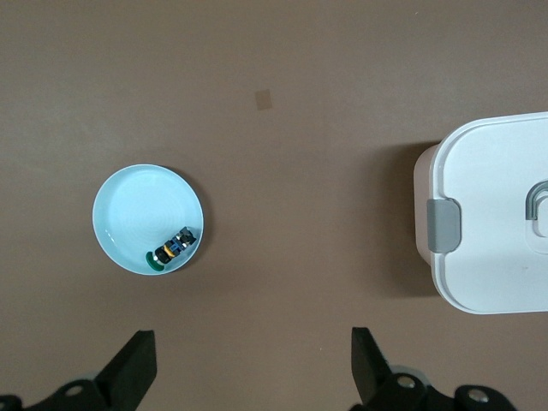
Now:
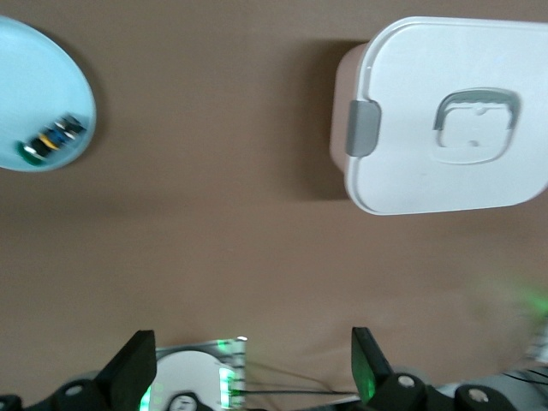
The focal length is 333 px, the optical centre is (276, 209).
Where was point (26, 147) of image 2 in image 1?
[154, 257]
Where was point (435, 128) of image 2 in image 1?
[527, 218]
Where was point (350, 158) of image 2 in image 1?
[435, 255]
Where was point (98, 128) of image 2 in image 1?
[206, 237]
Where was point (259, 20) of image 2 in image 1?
[336, 137]
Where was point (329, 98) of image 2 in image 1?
[409, 195]
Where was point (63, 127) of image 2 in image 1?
[180, 238]
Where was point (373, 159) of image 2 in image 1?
[461, 254]
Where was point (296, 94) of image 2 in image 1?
[376, 195]
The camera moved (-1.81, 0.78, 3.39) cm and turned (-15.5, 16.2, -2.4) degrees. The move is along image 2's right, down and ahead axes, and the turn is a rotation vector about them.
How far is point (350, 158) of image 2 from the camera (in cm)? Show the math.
Same point in image 1: (435, 255)
Lens distortion: small
Without the rotation = (435, 255) rotated by (15.5, -16.2, 2.4) degrees = (330, 168)
Disparity in x = 330 - 350 = -20 px
Pixels from centre = 330 - 276 = 54 px
Depth = (focal length * move right - pixels from centre * move ahead) / disparity = (333 * (-1.81) - 54 * 3.39) / (-20) = (-602.73 - 183.06) / (-20) = -785.79 / (-20) = 39.3 cm
